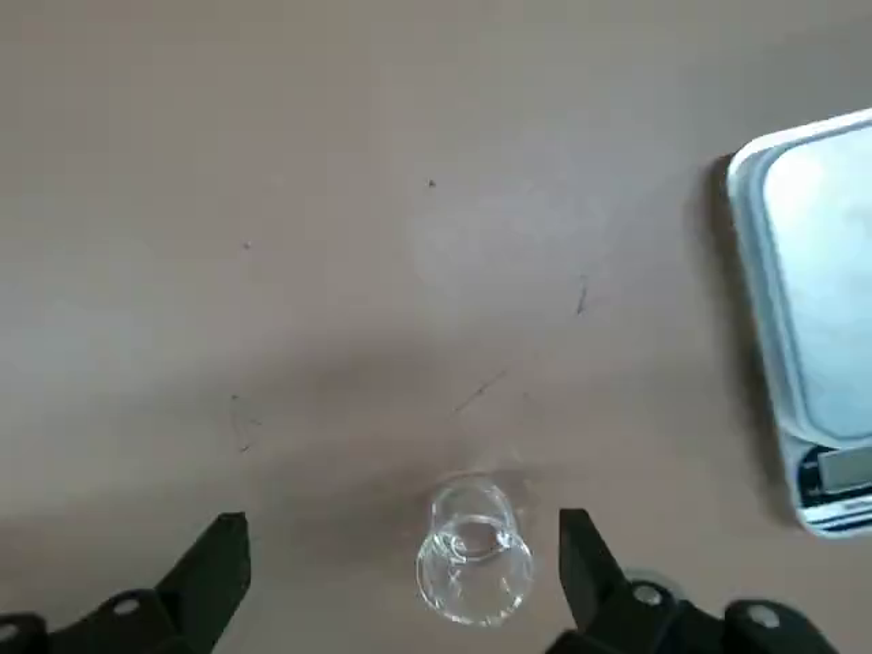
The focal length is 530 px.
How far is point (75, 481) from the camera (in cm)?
29.0
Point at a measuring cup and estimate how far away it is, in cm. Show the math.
Pixel: (473, 563)
Edge pixels: (474, 474), (474, 624)
Size in pixels = 624 - 474 = 150 px
Physical size ≈ 8.4 cm
Distance from the camera = focal length · physical size / size in pixels = 530 · 8.4 / 150 = 29.7 cm
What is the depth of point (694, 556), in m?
0.283
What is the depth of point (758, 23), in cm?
26.4
